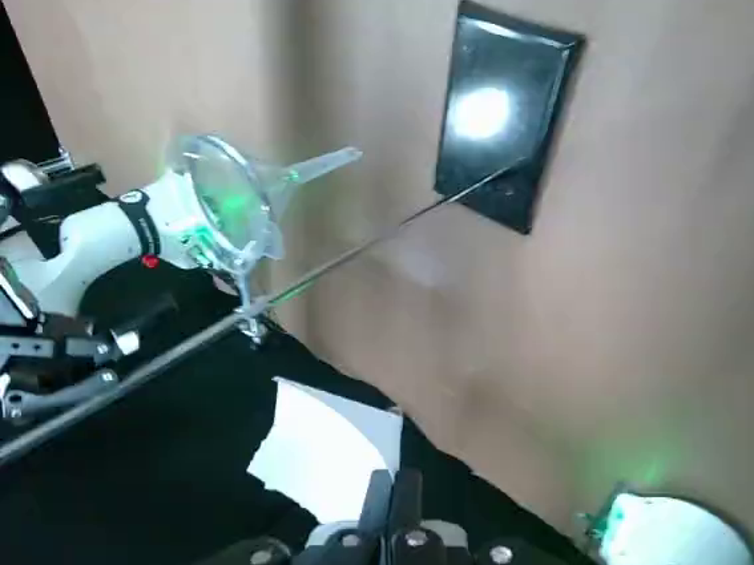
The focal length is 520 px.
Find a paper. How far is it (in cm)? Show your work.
Position in the image: (326, 443)
Opposite edges: (309, 509), (344, 399)
Size in the image = √((344 - 309)² + (509 - 399)²) = 115 px
True size ≈ 3.8 cm
Depth = focal length × true size / size in the image = 520 × 3.8 / 115 = 17.2 cm
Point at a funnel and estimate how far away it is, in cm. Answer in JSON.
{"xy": [226, 205], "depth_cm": 32.7}
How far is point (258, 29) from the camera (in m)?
0.691
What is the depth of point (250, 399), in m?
0.974
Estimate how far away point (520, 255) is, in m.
0.608
